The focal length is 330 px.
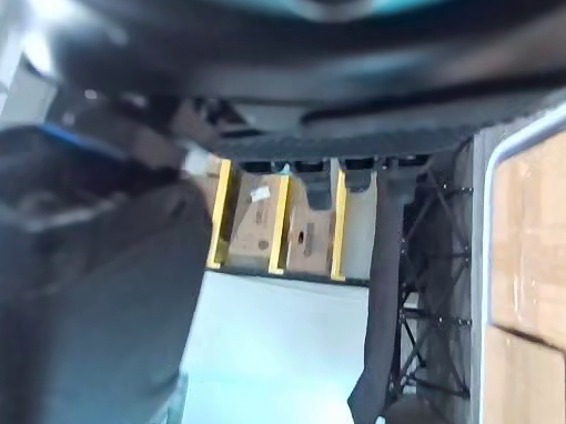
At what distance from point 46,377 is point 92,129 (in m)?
0.04

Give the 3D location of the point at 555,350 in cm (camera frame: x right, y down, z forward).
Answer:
(26.5, 13.5, 30.9)

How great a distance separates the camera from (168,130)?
66 mm

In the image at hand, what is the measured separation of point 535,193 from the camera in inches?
14.52

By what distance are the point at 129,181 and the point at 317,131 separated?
3.5 centimetres

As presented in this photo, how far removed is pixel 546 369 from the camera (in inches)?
12.43

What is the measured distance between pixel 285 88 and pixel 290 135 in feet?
0.05

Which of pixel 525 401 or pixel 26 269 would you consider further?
pixel 525 401

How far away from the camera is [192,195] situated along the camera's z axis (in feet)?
0.24

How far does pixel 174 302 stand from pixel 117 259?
1.7 centimetres

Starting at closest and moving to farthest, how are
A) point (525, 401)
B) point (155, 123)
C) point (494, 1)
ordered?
point (494, 1) → point (155, 123) → point (525, 401)

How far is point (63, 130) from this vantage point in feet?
0.18

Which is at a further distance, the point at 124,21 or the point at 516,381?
the point at 516,381

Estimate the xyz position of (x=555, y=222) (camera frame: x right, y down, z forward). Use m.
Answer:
(0.279, 0.011, 0.332)

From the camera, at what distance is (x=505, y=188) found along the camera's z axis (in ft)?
1.40

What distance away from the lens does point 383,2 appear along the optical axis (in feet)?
0.14

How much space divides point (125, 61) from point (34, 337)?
42mm

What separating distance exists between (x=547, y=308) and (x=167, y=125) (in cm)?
40.9

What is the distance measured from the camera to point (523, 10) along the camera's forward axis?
0.04 metres

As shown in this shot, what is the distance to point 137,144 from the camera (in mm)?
64

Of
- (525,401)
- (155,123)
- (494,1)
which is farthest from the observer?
(525,401)

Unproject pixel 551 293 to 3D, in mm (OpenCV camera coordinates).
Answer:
(271, 83, 325)

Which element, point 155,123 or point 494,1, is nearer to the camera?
point 494,1
